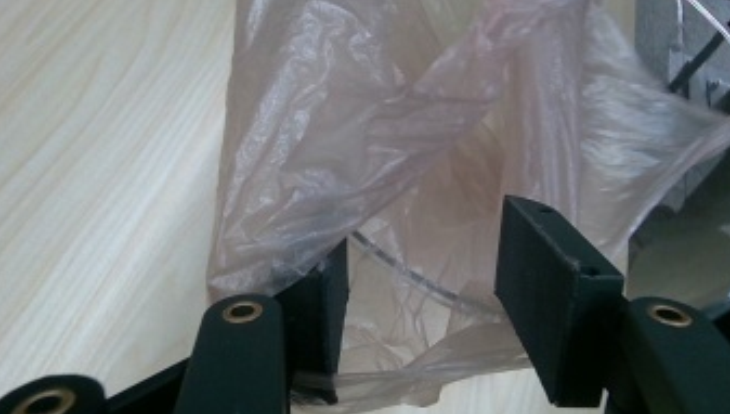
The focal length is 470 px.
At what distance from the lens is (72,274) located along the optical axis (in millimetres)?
257

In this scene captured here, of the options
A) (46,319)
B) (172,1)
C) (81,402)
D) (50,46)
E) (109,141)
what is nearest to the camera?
(81,402)

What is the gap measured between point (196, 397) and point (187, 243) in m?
0.23

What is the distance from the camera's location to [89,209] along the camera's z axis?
0.900 ft

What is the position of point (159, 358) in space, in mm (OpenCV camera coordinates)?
(-104, 77, 242)

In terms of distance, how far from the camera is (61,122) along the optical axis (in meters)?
0.30

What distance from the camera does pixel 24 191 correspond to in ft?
0.91

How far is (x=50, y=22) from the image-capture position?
13.17 inches

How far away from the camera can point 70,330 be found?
244mm

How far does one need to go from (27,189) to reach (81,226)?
0.04m

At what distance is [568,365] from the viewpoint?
0.07m

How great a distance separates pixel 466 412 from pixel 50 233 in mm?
246

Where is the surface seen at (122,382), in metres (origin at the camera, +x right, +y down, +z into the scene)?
(-0.119, 0.086, 0.235)

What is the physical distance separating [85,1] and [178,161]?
160 millimetres

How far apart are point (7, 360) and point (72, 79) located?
0.18 meters

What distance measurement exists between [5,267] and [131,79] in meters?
0.14

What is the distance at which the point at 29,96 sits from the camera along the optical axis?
30.5 centimetres

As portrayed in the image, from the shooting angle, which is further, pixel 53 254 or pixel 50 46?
pixel 50 46

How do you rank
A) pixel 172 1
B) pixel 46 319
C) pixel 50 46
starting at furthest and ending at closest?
pixel 172 1
pixel 50 46
pixel 46 319

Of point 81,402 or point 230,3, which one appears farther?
point 230,3

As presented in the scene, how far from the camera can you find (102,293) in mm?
254

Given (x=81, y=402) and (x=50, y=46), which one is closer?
(x=81, y=402)

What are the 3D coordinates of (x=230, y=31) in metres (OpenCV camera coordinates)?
(-0.098, -0.129, 0.347)
